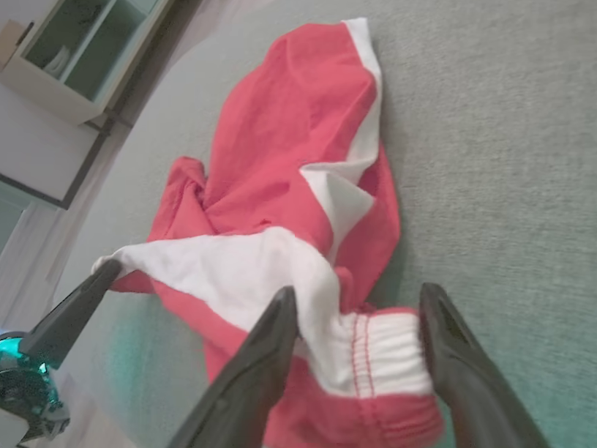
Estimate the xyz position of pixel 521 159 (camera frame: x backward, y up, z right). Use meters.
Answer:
(-0.137, 0.027, 0.089)

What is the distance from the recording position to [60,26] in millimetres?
1887

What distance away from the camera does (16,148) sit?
196.3 cm

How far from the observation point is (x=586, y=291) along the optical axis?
104 mm

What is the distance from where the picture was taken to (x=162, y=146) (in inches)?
16.81

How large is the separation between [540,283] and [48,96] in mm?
2260

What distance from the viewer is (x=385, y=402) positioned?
8.4cm

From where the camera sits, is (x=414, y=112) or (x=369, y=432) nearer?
(x=369, y=432)

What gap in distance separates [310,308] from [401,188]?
3.82 inches

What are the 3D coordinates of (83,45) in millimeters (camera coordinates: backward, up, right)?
(-1888, 815, -979)

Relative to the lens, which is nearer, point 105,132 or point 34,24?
point 34,24

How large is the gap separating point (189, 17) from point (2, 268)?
1956 millimetres

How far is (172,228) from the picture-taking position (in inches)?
10.28

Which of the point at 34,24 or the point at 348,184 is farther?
the point at 34,24

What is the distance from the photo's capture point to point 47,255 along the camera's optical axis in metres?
1.971

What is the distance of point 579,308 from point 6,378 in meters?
0.337

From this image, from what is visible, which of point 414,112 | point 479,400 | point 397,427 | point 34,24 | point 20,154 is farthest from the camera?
point 20,154

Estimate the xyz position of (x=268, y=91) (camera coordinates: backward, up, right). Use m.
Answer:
(-0.239, 0.081, -0.018)

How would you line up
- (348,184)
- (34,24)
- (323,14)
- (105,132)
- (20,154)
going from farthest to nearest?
(105,132) > (20,154) > (34,24) > (323,14) > (348,184)

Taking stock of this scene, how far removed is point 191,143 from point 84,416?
1.047 m

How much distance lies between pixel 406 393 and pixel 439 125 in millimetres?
134

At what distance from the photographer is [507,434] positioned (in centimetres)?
5.4

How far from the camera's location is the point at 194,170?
0.281 m
